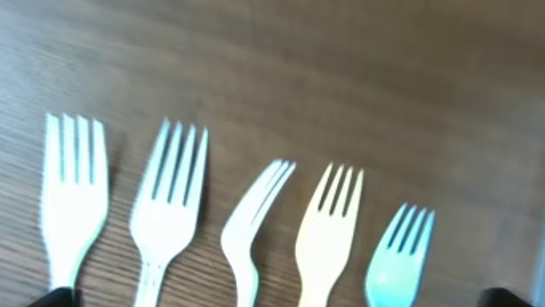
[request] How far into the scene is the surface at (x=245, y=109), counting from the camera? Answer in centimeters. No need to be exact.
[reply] 25 centimeters
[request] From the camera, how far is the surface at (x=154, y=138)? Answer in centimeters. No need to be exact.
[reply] 24 centimeters
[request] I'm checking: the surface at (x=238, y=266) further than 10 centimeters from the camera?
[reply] yes
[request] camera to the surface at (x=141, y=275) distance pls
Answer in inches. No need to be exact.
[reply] 9 inches
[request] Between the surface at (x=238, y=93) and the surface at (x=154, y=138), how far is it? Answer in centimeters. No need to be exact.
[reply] 5 centimeters
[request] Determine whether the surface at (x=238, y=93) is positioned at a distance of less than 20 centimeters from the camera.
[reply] no
